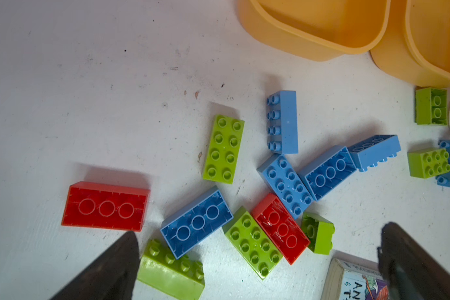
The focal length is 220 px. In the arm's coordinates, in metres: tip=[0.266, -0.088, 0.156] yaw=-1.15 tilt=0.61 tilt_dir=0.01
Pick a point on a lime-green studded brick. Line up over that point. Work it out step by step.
Lime-green studded brick: pixel (175, 276)
Going straight down, the gripper lands at: (202, 184)
Gap right in the picture ≈ -0.026 m
Gap up in the picture ≈ -0.070 m
Picture right, in the arm's axes = (cos(yaw), sin(yaw)) = (cos(-1.15), sin(-1.15)) = (0.408, -0.913)
Picture up, in the arm's axes = (-sin(yaw), cos(yaw)) = (0.913, 0.408)
Move = gap right × picture right + gap up × picture up = -0.026 × (0.408, -0.913) + (-0.070) × (0.913, 0.408) = (-0.075, -0.005) m
Goal = tip + move = (0.266, -0.088) + (-0.075, -0.005) = (0.191, -0.093) m
Distance to move = √((-0.075)² + (-0.005)²) = 0.075 m
Lined up to begin with (within 0.02 m)? 0.075 ≥ 0.02, so no
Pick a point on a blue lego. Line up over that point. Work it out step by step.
Blue lego: pixel (188, 226)
Going straight down, the gripper lands at: (202, 184)
Gap right in the picture ≈ -0.015 m
Gap up in the picture ≈ -0.035 m
Picture right, in the arm's axes = (cos(yaw), sin(yaw)) = (cos(-1.15), sin(-1.15)) = (0.408, -0.913)
Picture up, in the arm's axes = (-sin(yaw), cos(yaw)) = (0.913, 0.408)
Move = gap right × picture right + gap up × picture up = -0.015 × (0.408, -0.913) + (-0.035) × (0.913, 0.408) = (-0.038, -0.001) m
Goal = tip + move = (0.266, -0.088) + (-0.038, -0.001) = (0.228, -0.089) m
Distance to move = √((-0.038)² + (-0.001)²) = 0.038 m
Lined up to begin with (within 0.02 m)? 0.038 ≥ 0.02, so no
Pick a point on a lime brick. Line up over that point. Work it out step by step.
Lime brick: pixel (227, 130)
Going straight down, the gripper lands at: (202, 184)
Gap right in the picture ≈ 0.023 m
Gap up in the picture ≈ 0.054 m
Picture right, in the arm's axes = (cos(yaw), sin(yaw)) = (cos(-1.15), sin(-1.15)) = (0.408, -0.913)
Picture up, in the arm's axes = (-sin(yaw), cos(yaw)) = (0.913, 0.408)
Move = gap right × picture right + gap up × picture up = 0.023 × (0.408, -0.913) + 0.054 × (0.913, 0.408) = (0.059, 0.001) m
Goal = tip + move = (0.266, -0.088) + (0.059, 0.001) = (0.325, -0.087) m
Distance to move = √(0.059² + 0.001²) = 0.059 m
Lined up to begin with (within 0.02 m)? 0.059 ≥ 0.02, so no
